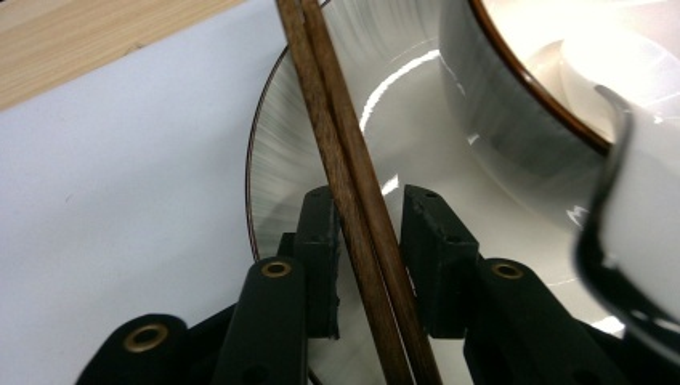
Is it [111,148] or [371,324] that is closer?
[371,324]

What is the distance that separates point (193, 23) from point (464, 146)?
13.3cm

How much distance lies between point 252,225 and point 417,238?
44 millimetres

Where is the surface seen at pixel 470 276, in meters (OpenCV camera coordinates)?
(0.027, 0.017, 0.071)

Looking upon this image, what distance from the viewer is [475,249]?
70mm

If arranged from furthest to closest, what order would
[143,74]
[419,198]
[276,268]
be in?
[143,74] → [419,198] → [276,268]

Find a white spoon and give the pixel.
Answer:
(634,233)

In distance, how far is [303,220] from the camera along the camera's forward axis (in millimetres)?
80

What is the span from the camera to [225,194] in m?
0.133

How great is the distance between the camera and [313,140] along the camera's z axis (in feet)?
0.399

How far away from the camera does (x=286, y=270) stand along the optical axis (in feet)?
0.221

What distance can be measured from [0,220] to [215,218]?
8.5 centimetres

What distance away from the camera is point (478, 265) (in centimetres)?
7.1

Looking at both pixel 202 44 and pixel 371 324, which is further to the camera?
pixel 202 44

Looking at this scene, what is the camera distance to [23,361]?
118mm

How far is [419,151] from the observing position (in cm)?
12.8

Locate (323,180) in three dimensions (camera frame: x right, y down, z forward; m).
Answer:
(-0.006, -0.004, 0.120)

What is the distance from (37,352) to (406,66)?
16.6cm
